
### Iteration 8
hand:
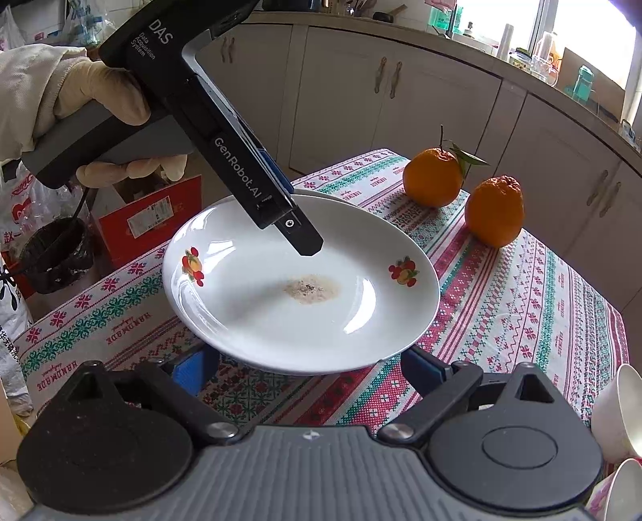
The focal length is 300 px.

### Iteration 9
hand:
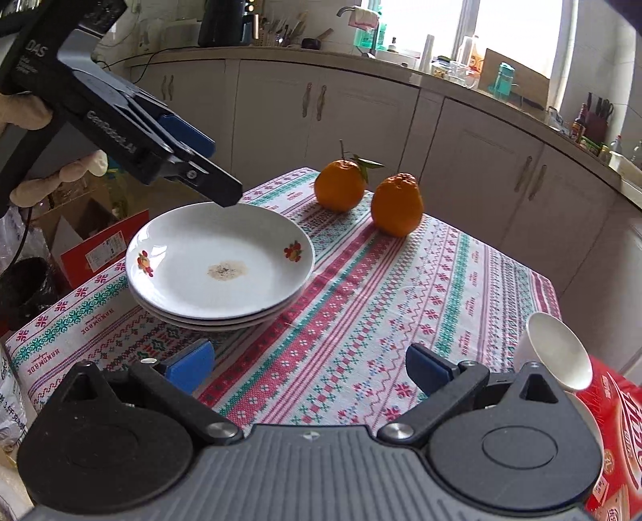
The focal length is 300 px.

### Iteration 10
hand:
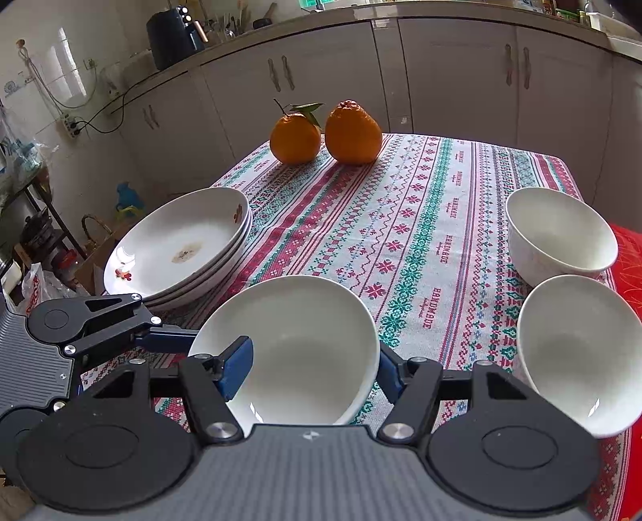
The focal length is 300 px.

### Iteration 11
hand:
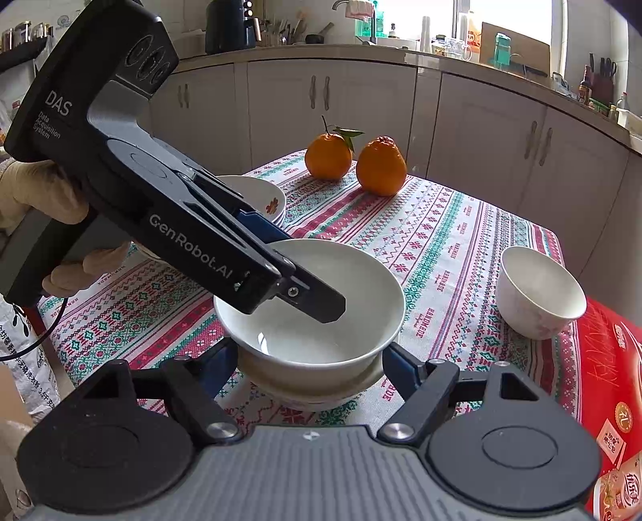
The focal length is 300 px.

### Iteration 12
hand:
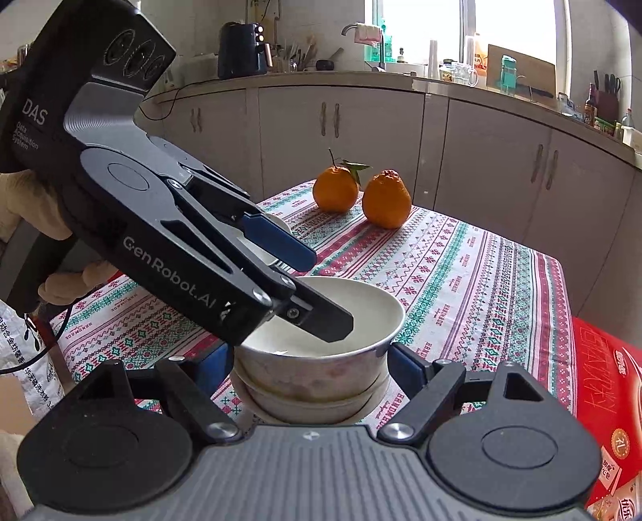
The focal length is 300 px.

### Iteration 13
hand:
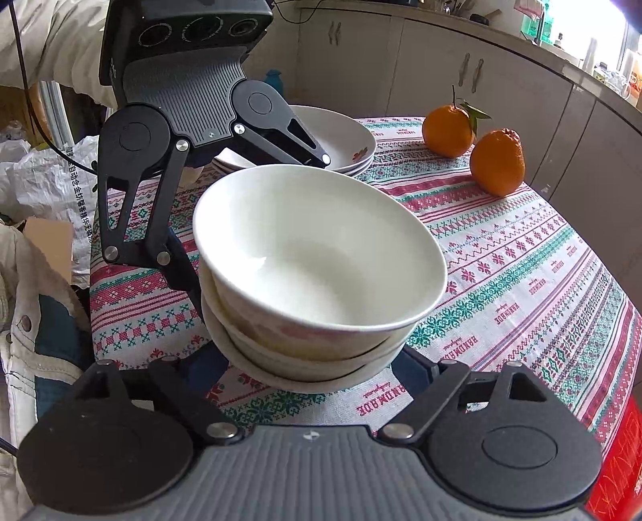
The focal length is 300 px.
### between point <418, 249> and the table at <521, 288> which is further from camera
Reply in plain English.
Farther: the table at <521, 288>

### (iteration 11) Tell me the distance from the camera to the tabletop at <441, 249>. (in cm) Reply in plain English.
That's 35.1 cm.

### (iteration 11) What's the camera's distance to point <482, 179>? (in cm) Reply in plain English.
Somewhere near 90.6 cm.

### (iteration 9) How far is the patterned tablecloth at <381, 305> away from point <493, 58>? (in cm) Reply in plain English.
It's about 139.4 cm.

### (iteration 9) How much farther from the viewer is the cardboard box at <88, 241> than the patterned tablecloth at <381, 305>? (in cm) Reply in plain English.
by 30.9 cm

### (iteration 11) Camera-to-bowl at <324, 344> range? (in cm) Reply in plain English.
17.4 cm from the camera.

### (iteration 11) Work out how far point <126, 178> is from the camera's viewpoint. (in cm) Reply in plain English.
Point <126, 178> sits about 7.7 cm away.

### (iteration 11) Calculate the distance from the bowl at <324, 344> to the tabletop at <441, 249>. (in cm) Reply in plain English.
Around 24.7 cm, point to point.

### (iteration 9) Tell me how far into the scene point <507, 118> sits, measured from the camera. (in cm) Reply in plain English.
70.2 cm, roughly.

